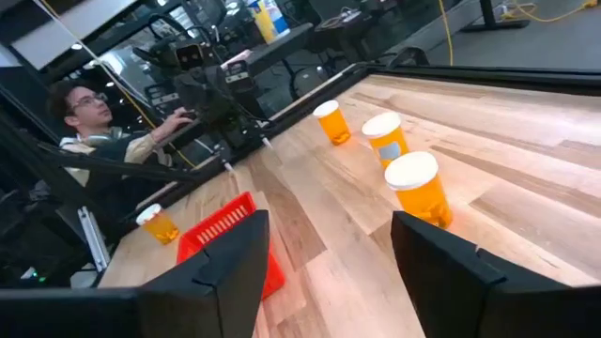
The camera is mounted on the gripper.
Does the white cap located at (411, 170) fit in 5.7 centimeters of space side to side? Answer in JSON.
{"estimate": true}
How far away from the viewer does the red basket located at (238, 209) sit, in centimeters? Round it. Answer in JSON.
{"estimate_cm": 42}
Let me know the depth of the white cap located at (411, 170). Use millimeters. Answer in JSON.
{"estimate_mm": 259}
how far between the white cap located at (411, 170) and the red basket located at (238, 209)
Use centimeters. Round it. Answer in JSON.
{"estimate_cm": 25}
